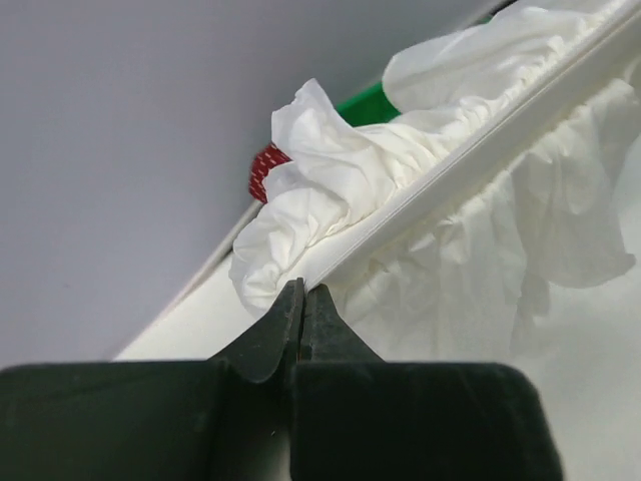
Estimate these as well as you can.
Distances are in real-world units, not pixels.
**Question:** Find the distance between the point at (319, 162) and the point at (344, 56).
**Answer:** 13.8 inches

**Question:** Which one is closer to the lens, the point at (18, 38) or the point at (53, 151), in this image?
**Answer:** the point at (18, 38)

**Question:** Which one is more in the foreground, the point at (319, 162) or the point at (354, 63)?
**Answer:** the point at (319, 162)

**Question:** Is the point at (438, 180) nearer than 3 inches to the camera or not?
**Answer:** no

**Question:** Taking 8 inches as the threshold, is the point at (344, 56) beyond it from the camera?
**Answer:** yes

